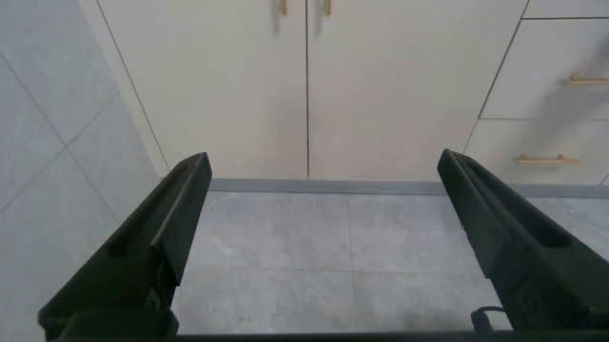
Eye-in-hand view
### How far is the spot at (x=458, y=99) located from the spot at (x=590, y=122), in centimeters?
33.2

### What's the depth of the spot at (x=57, y=173) in this frame, in centimeters?
54.8

### how far is it the spot at (x=428, y=209) to the spot at (x=372, y=271)
[centimeters]
29.3

### Distance from the spot at (x=57, y=173) to the spot at (x=281, y=224), in centimeters?
54.0

### How far does the spot at (x=458, y=99) lie from the point of view of this shot, in centimeters?
69.2

